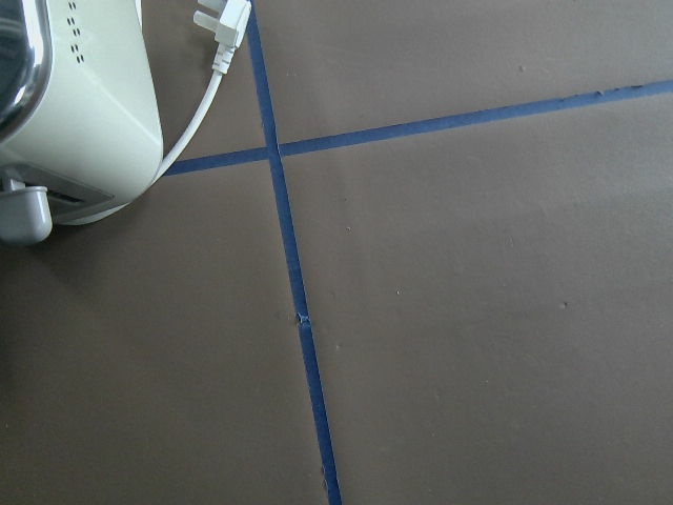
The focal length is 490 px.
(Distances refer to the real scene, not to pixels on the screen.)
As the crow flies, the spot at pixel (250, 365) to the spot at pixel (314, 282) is eight centimetres.
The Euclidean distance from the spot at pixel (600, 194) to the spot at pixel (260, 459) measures thirty-four centimetres.
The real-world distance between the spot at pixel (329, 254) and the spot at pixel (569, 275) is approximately nineteen centimetres.
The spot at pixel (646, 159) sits thirty-nine centimetres from the camera.
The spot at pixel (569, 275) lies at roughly thirty-nine centimetres from the camera.
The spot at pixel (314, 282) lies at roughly thirty-eight centimetres from the camera.
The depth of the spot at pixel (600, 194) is thirty-nine centimetres.
